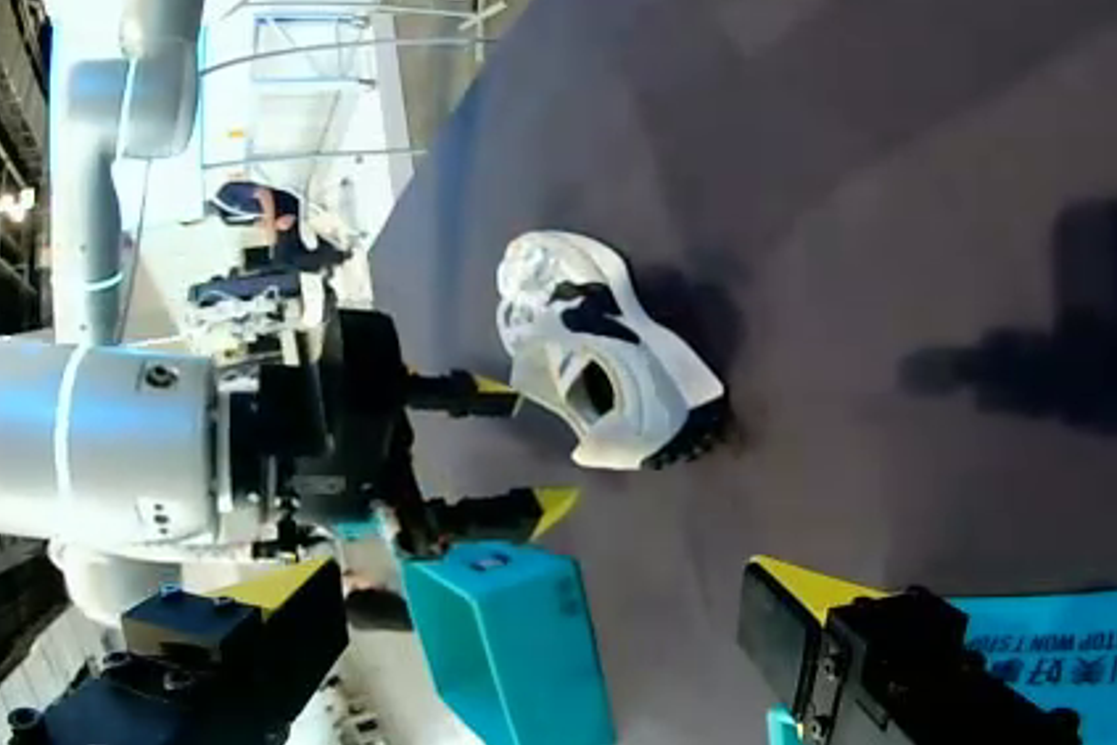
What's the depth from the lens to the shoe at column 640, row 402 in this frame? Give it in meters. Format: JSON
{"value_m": 0.403}
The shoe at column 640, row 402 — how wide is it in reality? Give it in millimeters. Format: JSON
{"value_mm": 123}
